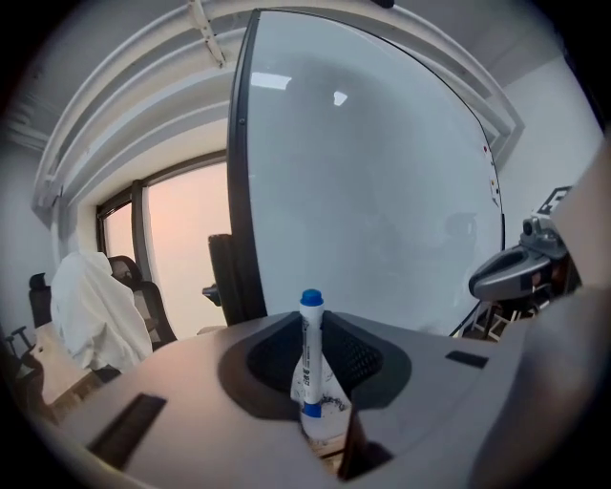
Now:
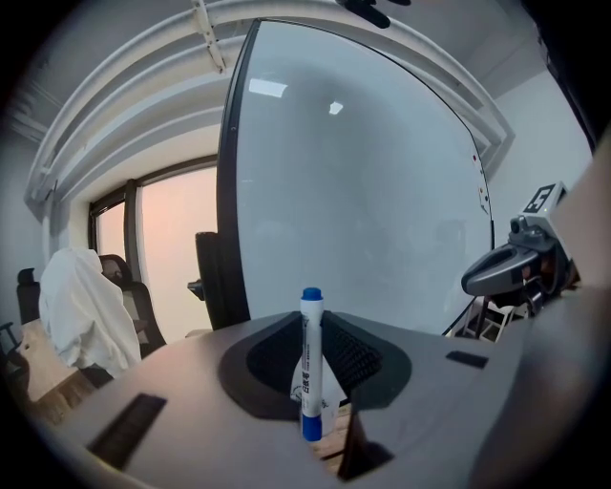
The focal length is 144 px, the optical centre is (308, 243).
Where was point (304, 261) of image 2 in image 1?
[317, 256]
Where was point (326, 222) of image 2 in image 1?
[339, 216]
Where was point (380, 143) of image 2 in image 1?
[391, 135]
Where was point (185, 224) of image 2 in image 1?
[194, 220]
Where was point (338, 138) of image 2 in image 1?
[348, 131]
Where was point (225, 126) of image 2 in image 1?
[233, 120]
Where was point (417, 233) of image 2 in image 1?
[429, 227]
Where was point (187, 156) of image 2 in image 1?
[192, 153]
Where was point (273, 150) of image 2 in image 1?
[283, 144]
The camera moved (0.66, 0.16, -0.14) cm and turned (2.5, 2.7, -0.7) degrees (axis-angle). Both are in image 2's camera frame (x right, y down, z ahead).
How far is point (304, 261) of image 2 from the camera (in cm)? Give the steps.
Same point in image 1: (317, 256)
Lens distortion: small
Corrected for the turn = (317, 256) rotated by (-2.5, -2.7, 0.7) degrees = (310, 262)
Parallax in x = 310 − 304 = 6 px, too small to triangulate
Depth by eye ≈ 15.5 cm
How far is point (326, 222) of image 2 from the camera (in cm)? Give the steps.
Same point in image 1: (339, 216)
Lens distortion: small
Corrected for the turn = (339, 216) rotated by (-2.5, -2.7, 0.7) degrees = (332, 223)
Parallax in x = 332 − 326 = 6 px, too small to triangulate
Depth by eye ≈ 16.2 cm
